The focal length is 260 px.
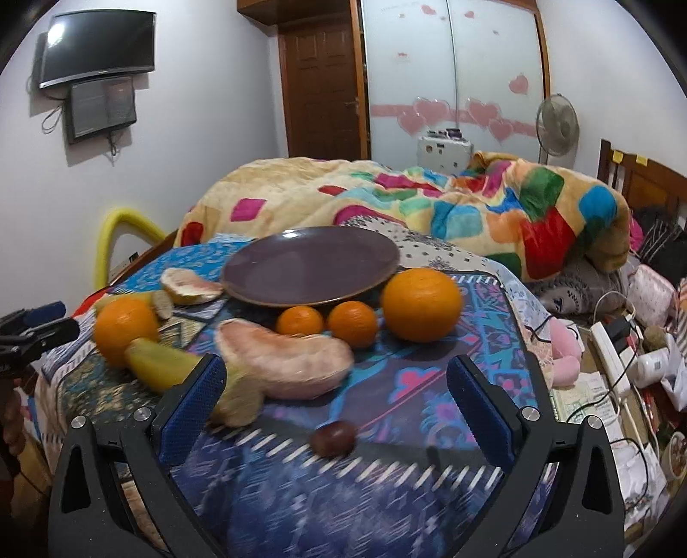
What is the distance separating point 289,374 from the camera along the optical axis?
0.487 feet

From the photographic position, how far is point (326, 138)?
8.002ft

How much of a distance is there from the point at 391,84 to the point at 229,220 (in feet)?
5.803

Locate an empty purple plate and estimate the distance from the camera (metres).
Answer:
[314,262], 0.307 metres

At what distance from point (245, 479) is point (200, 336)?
0.460 feet

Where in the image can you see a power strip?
(610, 356)

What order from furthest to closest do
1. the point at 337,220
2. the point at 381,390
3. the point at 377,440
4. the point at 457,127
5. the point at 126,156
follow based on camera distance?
1. the point at 457,127
2. the point at 126,156
3. the point at 337,220
4. the point at 381,390
5. the point at 377,440

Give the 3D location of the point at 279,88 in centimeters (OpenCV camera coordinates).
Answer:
(-59.9, -208.1, 220.9)

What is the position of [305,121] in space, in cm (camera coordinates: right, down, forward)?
(-31.1, -169.7, 238.1)

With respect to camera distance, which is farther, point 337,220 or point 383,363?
point 337,220

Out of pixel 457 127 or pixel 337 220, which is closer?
pixel 337 220

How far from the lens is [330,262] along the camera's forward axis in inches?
11.93

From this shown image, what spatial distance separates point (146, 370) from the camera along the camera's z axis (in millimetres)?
140

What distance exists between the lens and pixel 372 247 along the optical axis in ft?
1.021

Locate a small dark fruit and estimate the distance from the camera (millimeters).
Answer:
(334,437), 122 millimeters

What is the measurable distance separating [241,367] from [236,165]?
2214 mm

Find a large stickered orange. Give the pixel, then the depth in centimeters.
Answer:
[125,331], 16.0 centimeters

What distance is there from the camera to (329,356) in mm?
162

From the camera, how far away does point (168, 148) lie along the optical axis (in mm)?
1208

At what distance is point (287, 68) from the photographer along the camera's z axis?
6.753ft

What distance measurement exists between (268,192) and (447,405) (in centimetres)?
67.8
